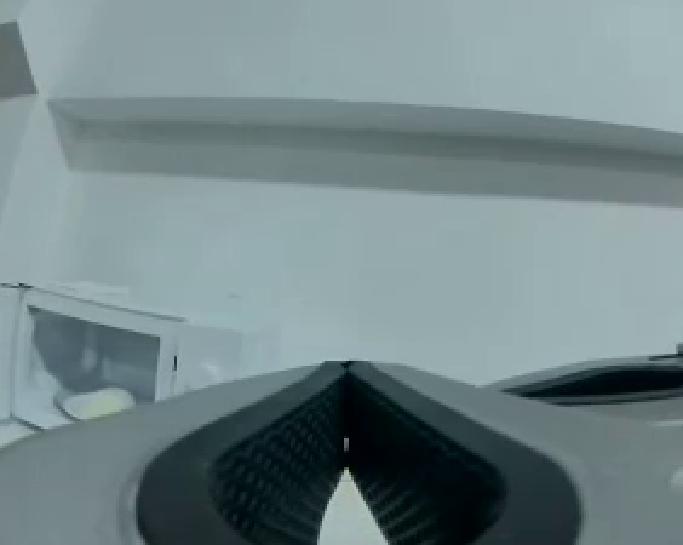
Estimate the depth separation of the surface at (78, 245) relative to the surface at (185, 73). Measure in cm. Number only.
16.3

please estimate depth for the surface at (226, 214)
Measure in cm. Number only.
89.3

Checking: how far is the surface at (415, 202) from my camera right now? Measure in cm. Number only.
86.8

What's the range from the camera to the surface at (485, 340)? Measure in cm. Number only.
84.1

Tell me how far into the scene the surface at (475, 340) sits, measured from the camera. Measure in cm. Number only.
84.3

